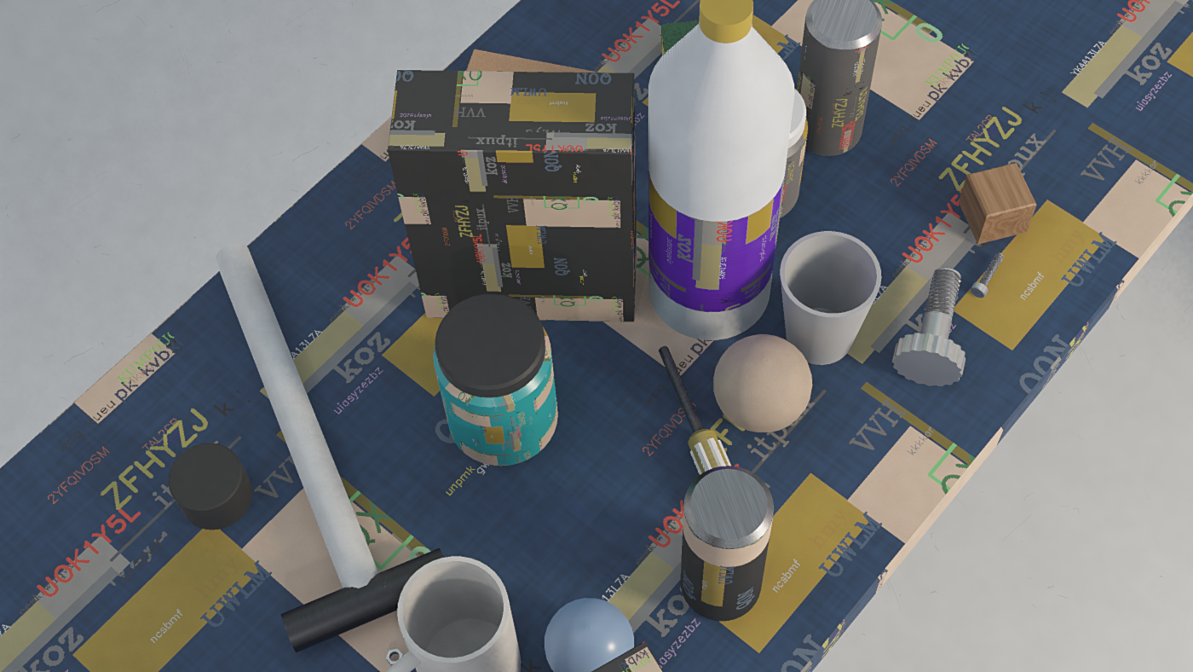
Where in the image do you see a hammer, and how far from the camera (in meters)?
(314, 473), 1.120 meters

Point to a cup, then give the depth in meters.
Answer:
[830,288], 1.176 meters

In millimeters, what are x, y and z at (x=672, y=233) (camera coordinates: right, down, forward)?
(50, -67, 1086)

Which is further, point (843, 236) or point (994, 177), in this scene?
point (994, 177)

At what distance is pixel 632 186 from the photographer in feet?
3.51

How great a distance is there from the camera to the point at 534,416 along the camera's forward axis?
3.600 feet

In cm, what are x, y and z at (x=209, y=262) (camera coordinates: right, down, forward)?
(-46.5, -8.9, 200.9)

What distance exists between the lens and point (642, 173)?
4.138ft

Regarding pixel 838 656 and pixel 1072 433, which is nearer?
pixel 838 656

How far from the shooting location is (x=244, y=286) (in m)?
1.19

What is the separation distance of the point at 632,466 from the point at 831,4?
1.146 ft

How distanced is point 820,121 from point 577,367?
256 millimetres

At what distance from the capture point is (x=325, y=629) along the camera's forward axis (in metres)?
1.07

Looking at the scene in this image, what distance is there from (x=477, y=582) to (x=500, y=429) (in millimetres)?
112

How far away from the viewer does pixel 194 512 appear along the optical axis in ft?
3.62

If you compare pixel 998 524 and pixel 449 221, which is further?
pixel 998 524

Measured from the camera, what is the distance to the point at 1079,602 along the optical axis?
5.813 ft

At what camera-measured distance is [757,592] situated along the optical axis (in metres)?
1.07

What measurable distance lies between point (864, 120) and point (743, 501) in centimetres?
41.2
